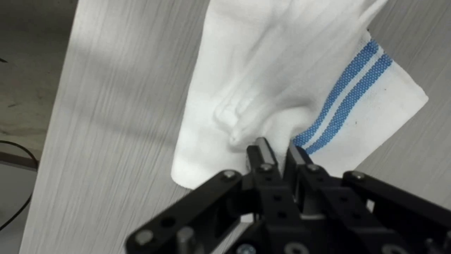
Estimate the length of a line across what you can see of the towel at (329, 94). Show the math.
Physical span ≈ 15.8 cm
Opposite edges: (188, 94), (424, 94)
Apparent span = 424 − 188 = 236 px
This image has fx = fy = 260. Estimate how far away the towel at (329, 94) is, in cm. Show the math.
Depth = focal length × physical span / apparent span = 260 × 15.8 / 236 = 17.4 cm
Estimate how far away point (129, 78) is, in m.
0.18
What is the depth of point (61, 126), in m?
0.18
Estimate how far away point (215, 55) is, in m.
0.16
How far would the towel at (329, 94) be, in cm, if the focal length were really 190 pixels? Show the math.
Depth = focal length × physical span / apparent span = 190 × 15.8 / 236 = 12.7 cm
